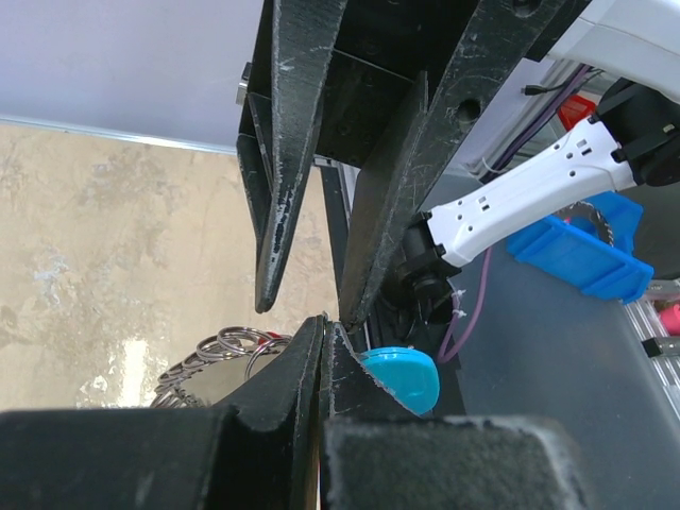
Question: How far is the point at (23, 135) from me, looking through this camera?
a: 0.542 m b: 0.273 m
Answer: a

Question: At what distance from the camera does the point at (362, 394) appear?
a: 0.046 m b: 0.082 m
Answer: b

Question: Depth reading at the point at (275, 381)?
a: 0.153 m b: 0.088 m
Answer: b

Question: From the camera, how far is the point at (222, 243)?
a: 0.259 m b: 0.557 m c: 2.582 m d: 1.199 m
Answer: b

